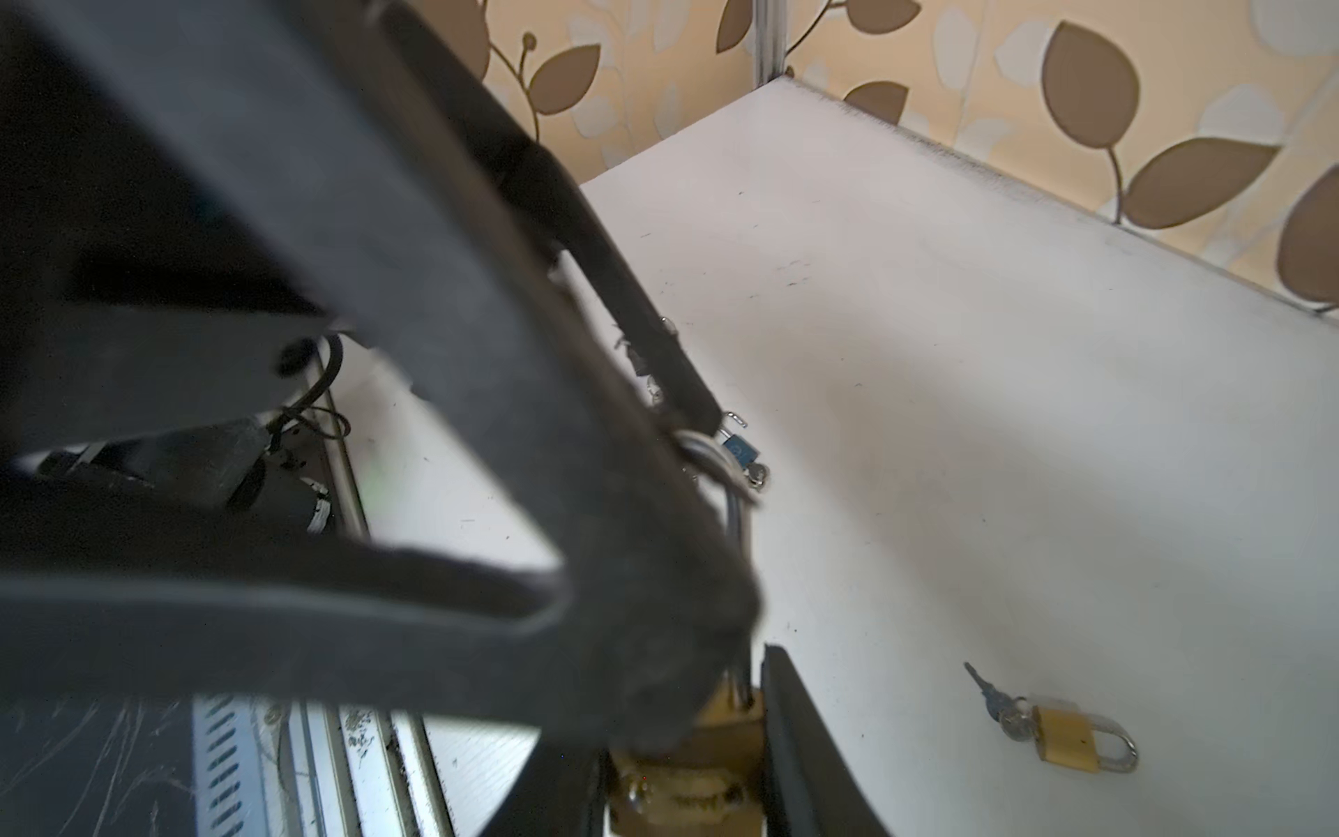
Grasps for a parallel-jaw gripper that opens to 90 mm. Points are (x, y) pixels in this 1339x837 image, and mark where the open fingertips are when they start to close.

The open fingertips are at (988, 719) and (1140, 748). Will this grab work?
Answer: Yes

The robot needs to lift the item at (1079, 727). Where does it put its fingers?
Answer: [[1012, 726], [1117, 751]]

